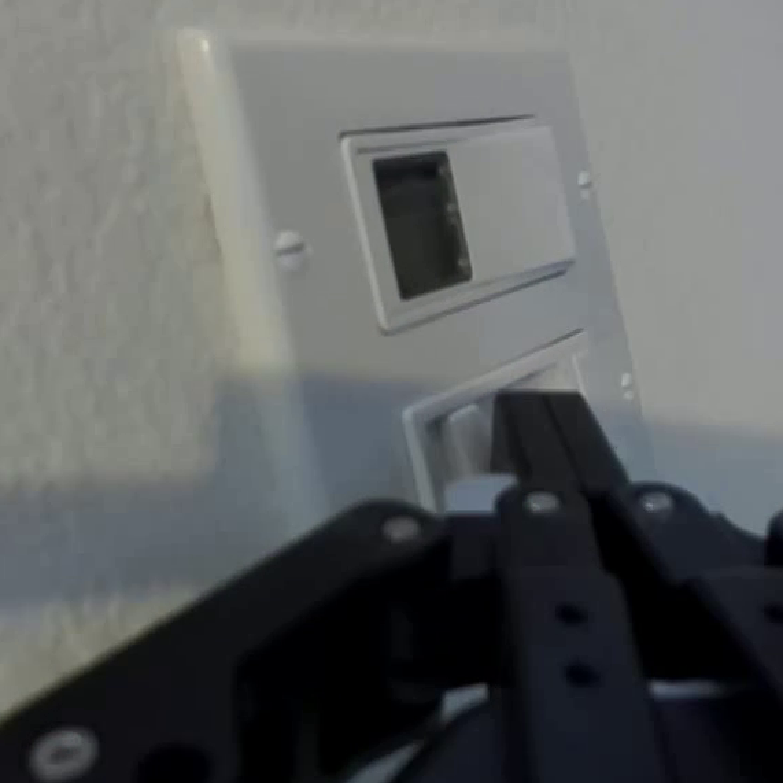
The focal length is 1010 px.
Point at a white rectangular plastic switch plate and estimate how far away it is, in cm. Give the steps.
Pixel: (375, 366)
Edges: (376, 44), (445, 483)
Size in the image = √((445 - 376)² + (483 - 44)²) = 444 px
Physical size ≈ 7.5 cm
Distance = focal length × physical size / size in the image = 1010 × 7.5 / 444 = 17.1 cm
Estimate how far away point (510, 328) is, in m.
0.191
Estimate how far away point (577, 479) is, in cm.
13.7
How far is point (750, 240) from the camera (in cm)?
31.5
